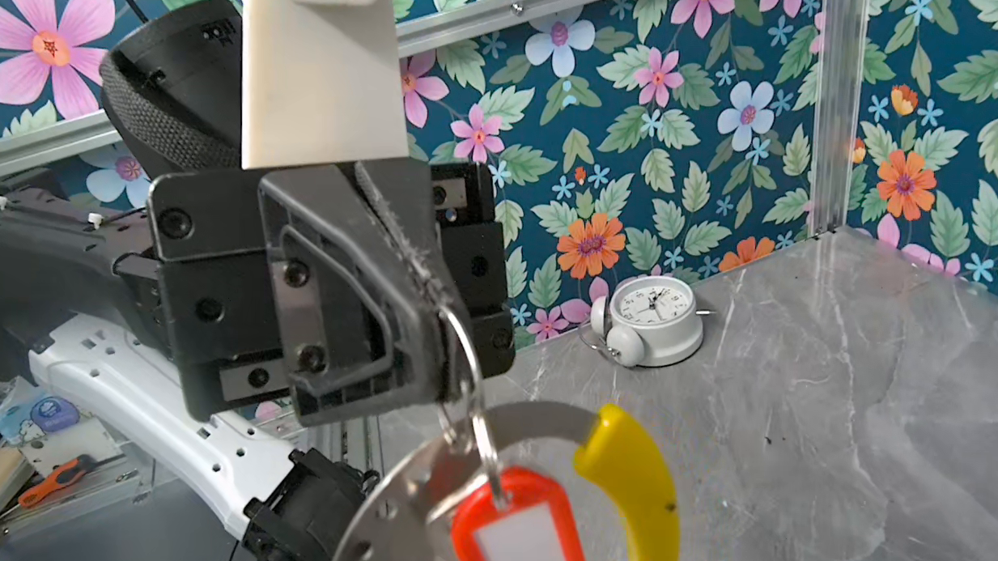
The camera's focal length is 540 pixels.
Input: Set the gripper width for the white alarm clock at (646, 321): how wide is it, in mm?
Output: 118mm
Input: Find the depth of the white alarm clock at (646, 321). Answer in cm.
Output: 65cm
